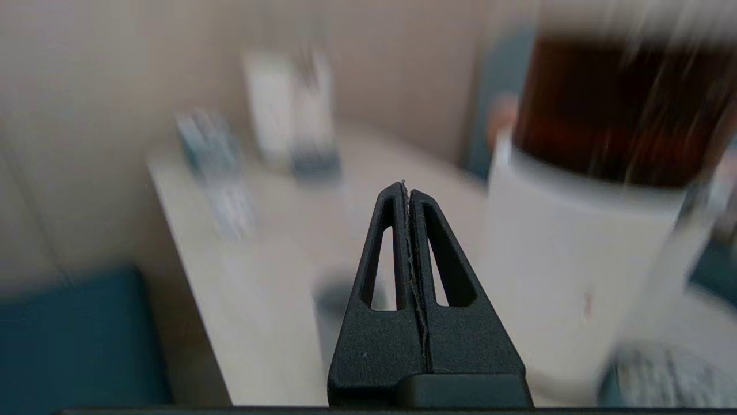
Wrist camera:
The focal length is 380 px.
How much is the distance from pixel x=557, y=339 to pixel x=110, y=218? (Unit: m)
1.139 m.
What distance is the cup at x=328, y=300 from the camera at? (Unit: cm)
39.4 cm.
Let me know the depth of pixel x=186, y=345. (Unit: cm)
133.6 cm.
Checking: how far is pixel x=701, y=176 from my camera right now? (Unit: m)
0.322 m.
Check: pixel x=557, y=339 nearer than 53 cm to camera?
Yes.
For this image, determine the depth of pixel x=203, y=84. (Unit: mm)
1067 mm.
